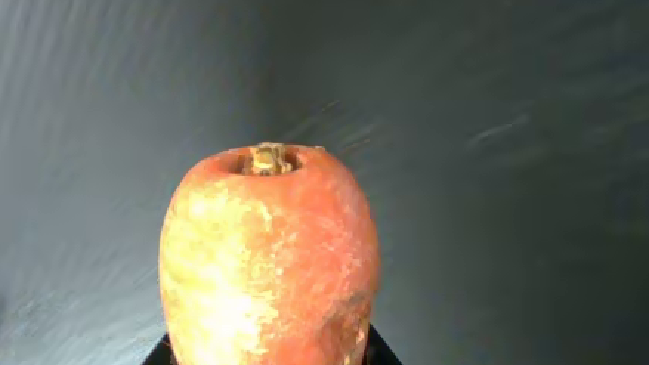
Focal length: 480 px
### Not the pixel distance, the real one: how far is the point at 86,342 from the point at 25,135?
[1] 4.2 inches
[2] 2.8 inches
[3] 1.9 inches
2

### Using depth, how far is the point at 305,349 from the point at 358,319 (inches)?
0.4 inches.

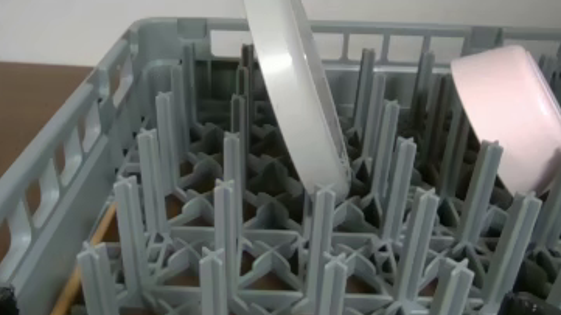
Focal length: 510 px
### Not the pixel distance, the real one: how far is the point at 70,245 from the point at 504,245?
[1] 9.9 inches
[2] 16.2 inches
1

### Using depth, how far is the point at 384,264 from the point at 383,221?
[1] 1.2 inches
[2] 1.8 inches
1

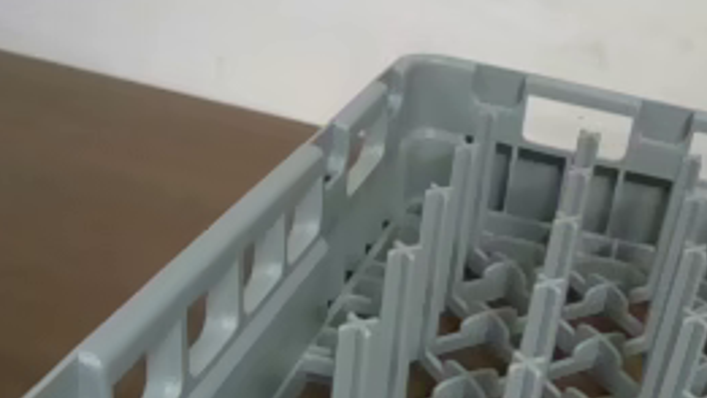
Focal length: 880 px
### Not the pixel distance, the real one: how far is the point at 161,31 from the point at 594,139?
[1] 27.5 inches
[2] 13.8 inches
2

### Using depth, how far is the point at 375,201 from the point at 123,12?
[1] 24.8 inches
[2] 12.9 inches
2

